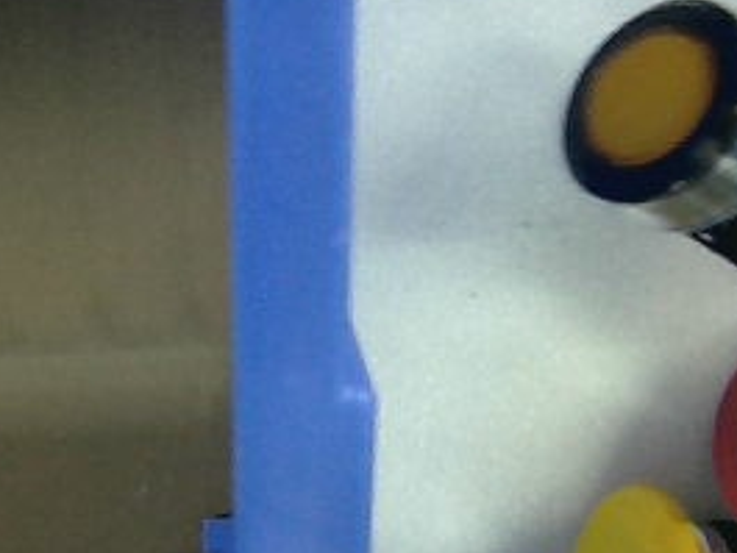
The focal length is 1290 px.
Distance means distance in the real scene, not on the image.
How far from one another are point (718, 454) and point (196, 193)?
122 millimetres

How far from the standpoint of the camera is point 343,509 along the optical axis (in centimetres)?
13.5

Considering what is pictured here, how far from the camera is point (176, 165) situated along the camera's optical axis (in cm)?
25.7

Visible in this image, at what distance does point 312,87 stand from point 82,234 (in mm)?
153

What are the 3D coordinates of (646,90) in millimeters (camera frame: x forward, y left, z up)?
(218, -46, 31)

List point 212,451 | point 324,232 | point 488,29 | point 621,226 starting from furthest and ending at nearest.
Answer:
point 212,451
point 621,226
point 488,29
point 324,232

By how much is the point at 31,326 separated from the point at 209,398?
0.135 feet

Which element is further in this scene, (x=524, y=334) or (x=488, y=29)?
(x=524, y=334)

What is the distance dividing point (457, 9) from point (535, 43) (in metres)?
0.016

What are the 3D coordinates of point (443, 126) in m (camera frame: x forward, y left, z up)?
(0.245, -0.014, 0.028)

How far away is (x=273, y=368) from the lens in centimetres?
12.7

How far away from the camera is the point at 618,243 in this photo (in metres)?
0.262

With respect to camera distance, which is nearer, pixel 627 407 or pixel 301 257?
pixel 301 257

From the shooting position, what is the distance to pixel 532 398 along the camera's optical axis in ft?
0.898

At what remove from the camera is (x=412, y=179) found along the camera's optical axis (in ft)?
0.816

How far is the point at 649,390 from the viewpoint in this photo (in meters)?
0.278

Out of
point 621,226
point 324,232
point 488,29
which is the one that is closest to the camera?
point 324,232

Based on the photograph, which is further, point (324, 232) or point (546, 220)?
point (546, 220)

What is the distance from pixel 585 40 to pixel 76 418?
0.131 m

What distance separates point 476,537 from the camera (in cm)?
28.6

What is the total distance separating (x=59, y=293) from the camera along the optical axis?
26.3cm

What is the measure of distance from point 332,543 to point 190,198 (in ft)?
0.441

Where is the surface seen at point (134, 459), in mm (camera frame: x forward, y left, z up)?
(280, 51, -40)
